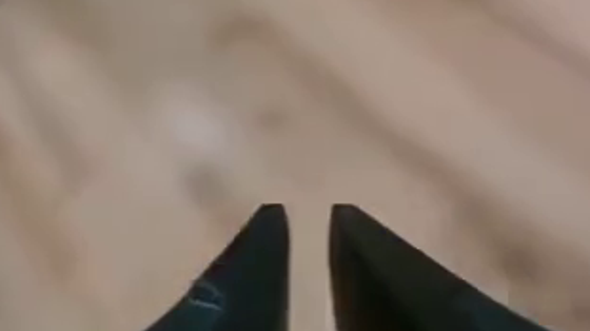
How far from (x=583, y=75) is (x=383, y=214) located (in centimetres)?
13.8

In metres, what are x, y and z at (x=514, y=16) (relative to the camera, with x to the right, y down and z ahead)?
(0.133, -0.091, 0.378)

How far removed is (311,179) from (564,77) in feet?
0.530

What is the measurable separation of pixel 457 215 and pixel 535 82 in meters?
0.090

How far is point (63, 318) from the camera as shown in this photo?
45.2 centimetres

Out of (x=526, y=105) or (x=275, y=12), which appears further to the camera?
(x=275, y=12)

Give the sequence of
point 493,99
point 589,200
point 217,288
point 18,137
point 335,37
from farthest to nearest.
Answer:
point 18,137 > point 335,37 > point 493,99 > point 589,200 > point 217,288

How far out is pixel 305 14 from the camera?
17.22 inches

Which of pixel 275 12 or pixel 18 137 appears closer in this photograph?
pixel 275 12

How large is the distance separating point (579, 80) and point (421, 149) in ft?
0.313

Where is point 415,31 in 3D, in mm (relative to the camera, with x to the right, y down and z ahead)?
(78, -87, 401)

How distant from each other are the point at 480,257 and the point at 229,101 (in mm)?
201

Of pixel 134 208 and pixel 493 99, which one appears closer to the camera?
pixel 493 99

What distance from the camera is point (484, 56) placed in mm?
380

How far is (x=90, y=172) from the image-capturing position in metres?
0.478

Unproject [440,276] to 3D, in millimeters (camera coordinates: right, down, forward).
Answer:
(18, 14, 80)

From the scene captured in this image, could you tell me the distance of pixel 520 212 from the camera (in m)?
0.350

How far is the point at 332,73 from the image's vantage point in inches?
16.43

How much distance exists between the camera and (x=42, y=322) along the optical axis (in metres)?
0.459

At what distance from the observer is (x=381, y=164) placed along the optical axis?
0.388 meters

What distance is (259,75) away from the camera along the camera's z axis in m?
0.440

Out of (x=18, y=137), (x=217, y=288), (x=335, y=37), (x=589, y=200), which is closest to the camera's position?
(x=217, y=288)

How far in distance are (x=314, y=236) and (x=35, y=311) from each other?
230 millimetres
